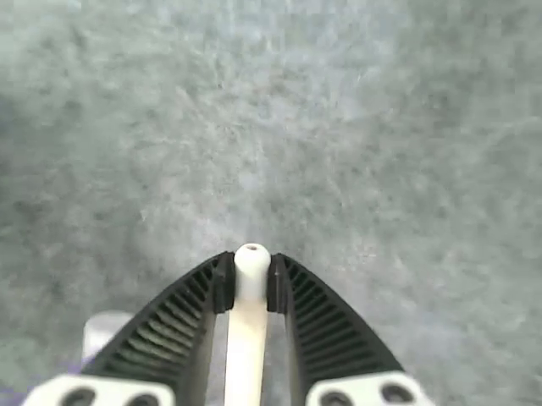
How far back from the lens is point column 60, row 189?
0.158m.
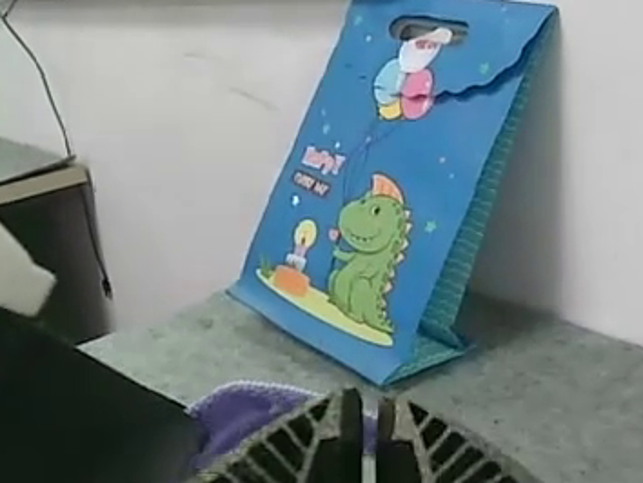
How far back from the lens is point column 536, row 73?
0.524m.
